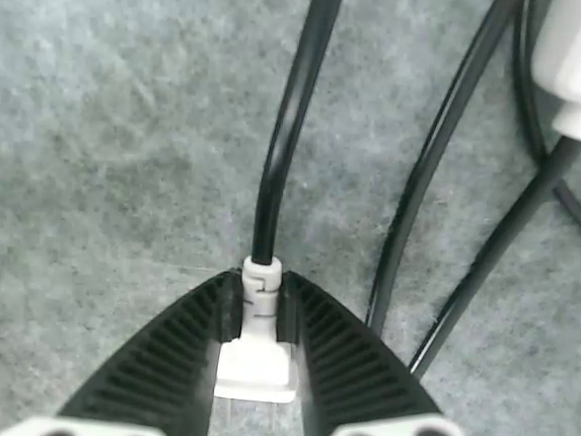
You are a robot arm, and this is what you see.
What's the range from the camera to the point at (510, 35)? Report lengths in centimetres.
11.5
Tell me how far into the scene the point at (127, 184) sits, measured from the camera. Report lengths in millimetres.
130
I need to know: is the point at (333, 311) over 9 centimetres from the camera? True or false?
true
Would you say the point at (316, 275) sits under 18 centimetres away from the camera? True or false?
true
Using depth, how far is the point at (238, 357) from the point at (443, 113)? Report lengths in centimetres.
8.9
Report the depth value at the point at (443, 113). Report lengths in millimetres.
120
